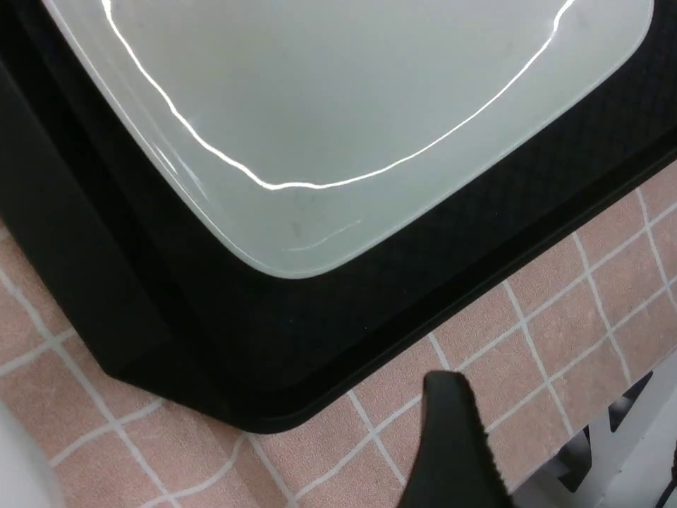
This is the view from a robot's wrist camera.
Input: Report the depth value at the spot at pixel (51,127). Reply in plain English.
Output: Its depth is about 0.208 metres.
Input: How far from the camera would you say the spot at pixel (296,319) is? Reply in plain English.
Output: Looks like 0.271 metres.
Input: Check whether the distance from the camera to the spot at pixel (254,422) exceeds 0.6 metres.
Output: no
Input: Which has more distance from the camera: the spot at pixel (295,439) or the spot at pixel (565,196)? Reply in plain English.
Output: The farther one is the spot at pixel (565,196).
Input: Work out how far the spot at pixel (368,99) is from the camera's viewpoint. Reply in plain English.
Output: Its depth is about 0.268 metres.
Input: distance from camera to the spot at pixel (527,312)? Reply in plain English.
Output: Around 0.327 metres.
